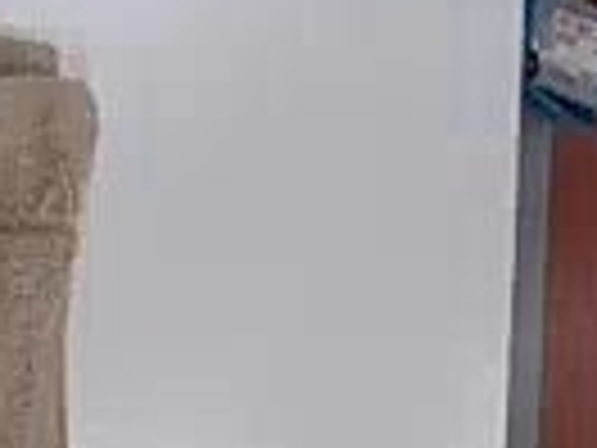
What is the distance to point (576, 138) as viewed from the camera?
224.7 centimetres

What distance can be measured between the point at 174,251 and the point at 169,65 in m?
0.057

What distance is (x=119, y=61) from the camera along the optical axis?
0.292 meters

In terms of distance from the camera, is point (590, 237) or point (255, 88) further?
point (590, 237)

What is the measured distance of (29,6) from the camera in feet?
0.885

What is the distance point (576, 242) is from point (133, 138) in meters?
2.089

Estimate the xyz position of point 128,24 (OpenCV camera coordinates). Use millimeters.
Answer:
(-51, -59, 294)

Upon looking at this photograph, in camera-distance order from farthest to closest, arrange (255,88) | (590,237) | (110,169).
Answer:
(590,237)
(255,88)
(110,169)

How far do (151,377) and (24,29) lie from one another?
0.112 m

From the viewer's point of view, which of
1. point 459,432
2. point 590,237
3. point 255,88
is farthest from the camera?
point 590,237

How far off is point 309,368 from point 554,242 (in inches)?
75.75

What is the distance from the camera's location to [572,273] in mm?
2268

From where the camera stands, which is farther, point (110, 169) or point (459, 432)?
point (459, 432)

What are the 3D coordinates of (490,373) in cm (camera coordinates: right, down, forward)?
(8.5, 6.7, 43.9)

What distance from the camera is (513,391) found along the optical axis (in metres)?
2.117

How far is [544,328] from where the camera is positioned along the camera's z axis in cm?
219.3

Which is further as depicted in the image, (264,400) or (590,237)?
(590,237)

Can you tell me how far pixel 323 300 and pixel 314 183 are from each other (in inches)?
1.71

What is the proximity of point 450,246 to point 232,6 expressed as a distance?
14.8cm

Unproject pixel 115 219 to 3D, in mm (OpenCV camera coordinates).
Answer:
(-55, -1, 293)

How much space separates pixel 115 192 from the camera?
293 mm

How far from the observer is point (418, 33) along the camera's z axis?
0.390m

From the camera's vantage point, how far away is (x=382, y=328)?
0.385 metres
